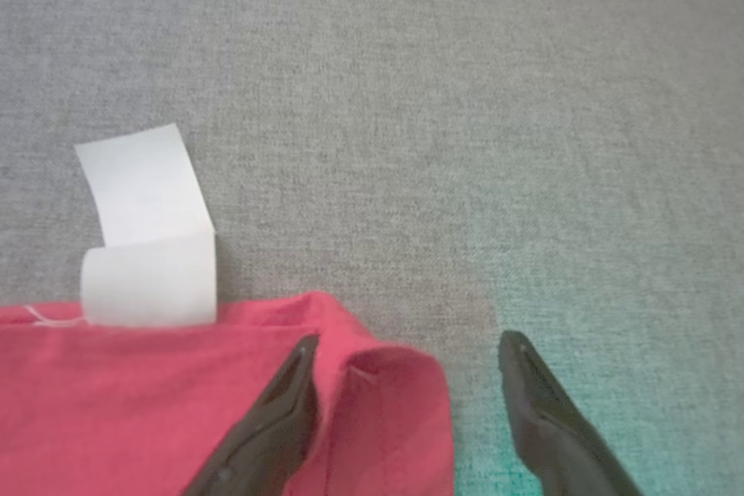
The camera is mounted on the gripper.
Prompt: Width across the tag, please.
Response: ~2.7 centimetres

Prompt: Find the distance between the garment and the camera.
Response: ~8.7 centimetres

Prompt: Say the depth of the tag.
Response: ~10.0 centimetres

